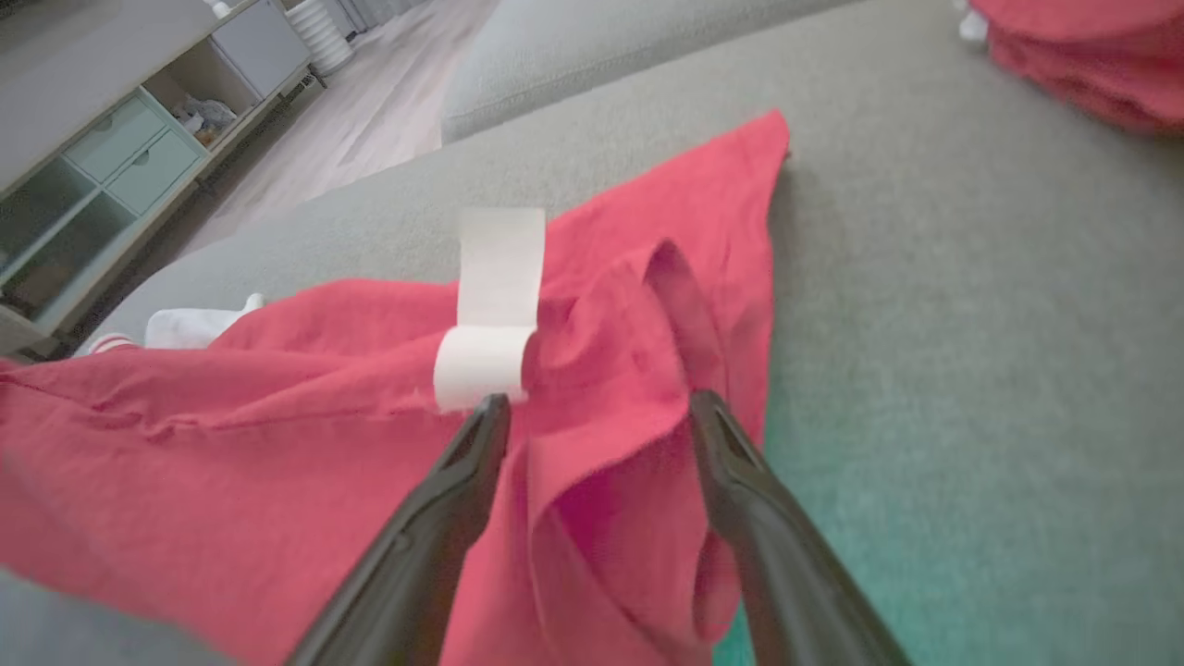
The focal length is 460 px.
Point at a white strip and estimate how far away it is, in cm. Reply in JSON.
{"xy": [503, 232], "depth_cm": 12.8}
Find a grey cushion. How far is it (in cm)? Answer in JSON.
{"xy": [557, 47], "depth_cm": 46.9}
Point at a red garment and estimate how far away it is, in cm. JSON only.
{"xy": [211, 470], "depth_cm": 16.2}
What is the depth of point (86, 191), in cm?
146.4
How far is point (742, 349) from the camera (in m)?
0.128
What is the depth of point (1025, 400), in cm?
11.1
